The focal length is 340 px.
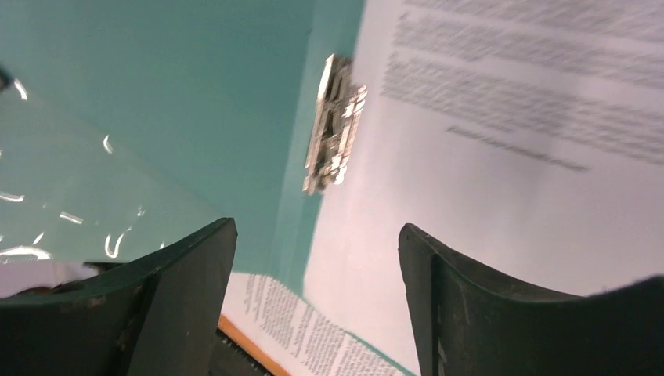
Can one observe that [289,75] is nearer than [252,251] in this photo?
Yes

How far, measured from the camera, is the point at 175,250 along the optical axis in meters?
0.105

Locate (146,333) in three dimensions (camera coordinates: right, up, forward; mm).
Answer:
(-43, -35, 78)

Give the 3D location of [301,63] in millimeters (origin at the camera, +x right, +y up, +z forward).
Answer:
(-19, 87, 238)

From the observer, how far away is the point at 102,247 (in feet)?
0.909

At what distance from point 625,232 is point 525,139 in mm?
64

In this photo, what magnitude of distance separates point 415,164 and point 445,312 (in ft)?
0.440

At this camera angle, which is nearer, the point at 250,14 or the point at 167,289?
the point at 167,289

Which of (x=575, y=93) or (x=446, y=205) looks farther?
(x=446, y=205)

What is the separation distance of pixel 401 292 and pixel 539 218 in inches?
4.05

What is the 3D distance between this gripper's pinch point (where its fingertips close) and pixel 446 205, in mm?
97

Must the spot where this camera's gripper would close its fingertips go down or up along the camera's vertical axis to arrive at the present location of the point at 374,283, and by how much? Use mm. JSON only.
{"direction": "down", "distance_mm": 55}

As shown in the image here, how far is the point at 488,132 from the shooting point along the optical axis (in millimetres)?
184

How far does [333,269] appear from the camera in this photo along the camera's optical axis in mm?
268

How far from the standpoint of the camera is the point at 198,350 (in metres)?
0.109

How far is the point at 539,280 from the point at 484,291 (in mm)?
148

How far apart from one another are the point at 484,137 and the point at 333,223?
12.2cm

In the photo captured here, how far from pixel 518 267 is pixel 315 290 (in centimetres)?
15.7

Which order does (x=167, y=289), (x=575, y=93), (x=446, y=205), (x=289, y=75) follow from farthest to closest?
(x=289, y=75) → (x=446, y=205) → (x=575, y=93) → (x=167, y=289)

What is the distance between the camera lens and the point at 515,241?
0.622ft

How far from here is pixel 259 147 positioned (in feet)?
0.865

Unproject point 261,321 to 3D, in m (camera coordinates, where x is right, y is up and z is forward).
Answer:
(-0.068, -0.137, 0.339)

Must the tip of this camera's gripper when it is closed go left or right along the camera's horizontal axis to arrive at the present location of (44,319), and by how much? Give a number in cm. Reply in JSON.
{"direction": "left", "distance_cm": 3.8}

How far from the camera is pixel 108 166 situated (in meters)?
0.260

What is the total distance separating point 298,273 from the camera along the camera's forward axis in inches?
11.45

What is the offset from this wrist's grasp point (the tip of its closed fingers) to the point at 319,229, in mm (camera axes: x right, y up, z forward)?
(-2, -16, 117)

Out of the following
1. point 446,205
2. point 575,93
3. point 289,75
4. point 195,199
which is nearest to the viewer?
point 575,93
